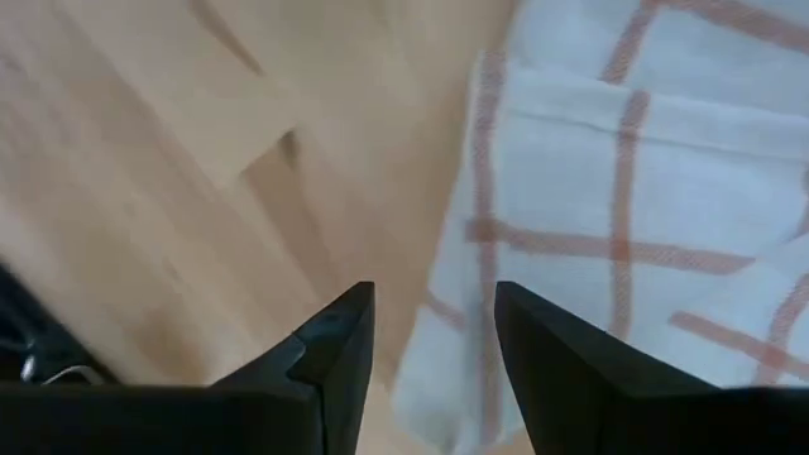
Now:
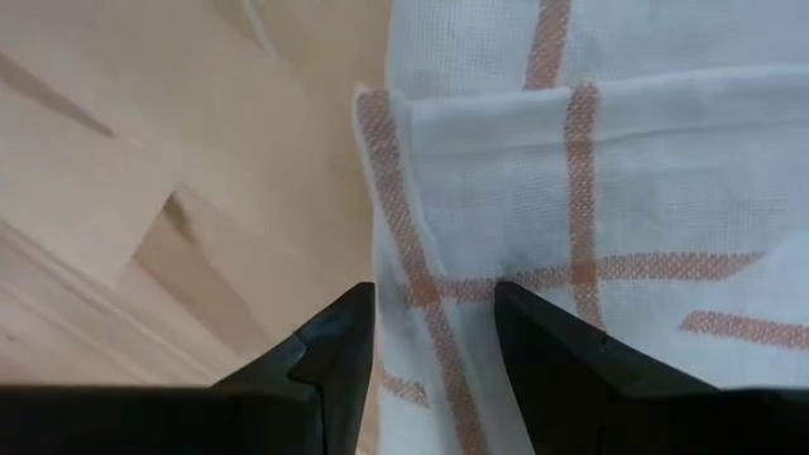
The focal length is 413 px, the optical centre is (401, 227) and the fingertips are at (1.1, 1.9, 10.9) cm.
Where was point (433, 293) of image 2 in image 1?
[490, 235]
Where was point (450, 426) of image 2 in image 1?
[475, 354]
